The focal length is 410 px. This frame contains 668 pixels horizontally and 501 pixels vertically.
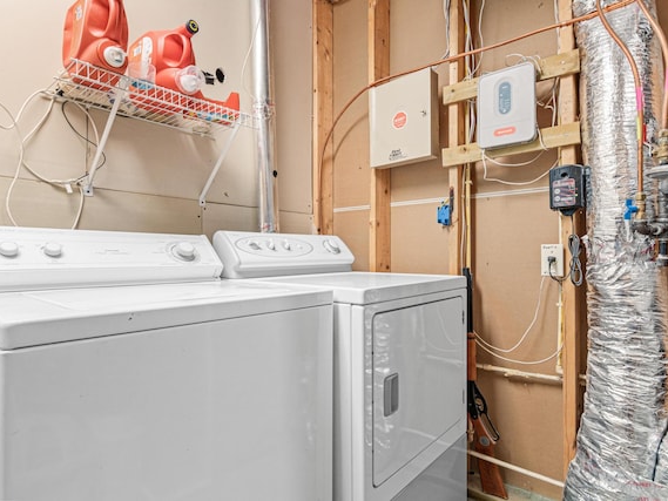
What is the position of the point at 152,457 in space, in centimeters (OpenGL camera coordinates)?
(-36, -40, -79)

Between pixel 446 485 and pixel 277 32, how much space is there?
2.49 meters

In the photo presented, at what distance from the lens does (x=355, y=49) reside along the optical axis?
255 cm

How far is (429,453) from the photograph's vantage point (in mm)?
1450

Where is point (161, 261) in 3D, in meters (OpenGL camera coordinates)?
(-0.62, -0.04, -1.46)

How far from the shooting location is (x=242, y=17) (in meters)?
2.18

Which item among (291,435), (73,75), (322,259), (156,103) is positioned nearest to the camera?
(291,435)

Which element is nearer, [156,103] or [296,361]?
[296,361]

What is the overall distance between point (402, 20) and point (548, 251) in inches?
61.3

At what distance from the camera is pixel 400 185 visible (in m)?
2.33

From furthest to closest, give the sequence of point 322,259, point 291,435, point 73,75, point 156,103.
point 322,259, point 156,103, point 73,75, point 291,435

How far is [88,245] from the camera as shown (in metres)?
1.35

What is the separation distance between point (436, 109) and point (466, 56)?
0.28m

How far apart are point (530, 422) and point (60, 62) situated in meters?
2.50

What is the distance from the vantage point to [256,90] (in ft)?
7.07

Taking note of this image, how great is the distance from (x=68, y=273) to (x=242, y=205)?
3.48 feet

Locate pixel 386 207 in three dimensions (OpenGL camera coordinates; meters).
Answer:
(0.31, 0.25, -2.35)

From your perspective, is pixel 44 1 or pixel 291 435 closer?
pixel 291 435

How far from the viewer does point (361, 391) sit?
115 centimetres

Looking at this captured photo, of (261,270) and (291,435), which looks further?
(261,270)

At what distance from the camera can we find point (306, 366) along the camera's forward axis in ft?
3.57

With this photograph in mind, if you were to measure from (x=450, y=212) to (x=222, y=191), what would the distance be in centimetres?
117

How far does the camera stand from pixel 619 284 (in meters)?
1.42
